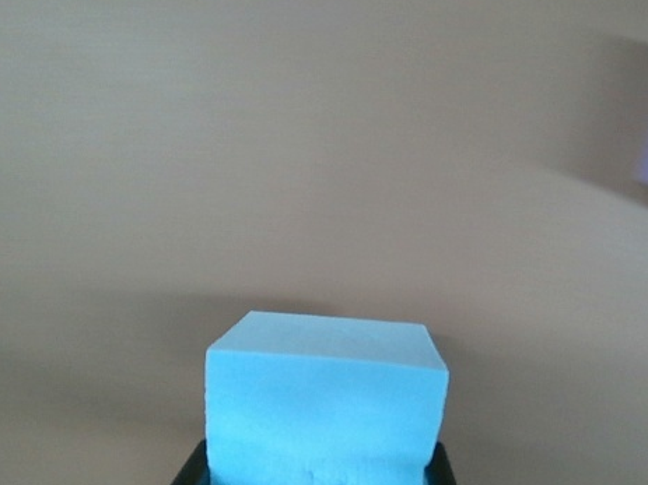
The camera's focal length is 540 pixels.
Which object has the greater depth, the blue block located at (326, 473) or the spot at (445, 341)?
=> spot at (445, 341)
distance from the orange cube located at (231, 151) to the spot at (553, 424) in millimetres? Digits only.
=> Orange cube not found
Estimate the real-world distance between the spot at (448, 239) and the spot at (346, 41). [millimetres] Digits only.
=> 95
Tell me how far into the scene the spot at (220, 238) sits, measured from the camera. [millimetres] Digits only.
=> 233
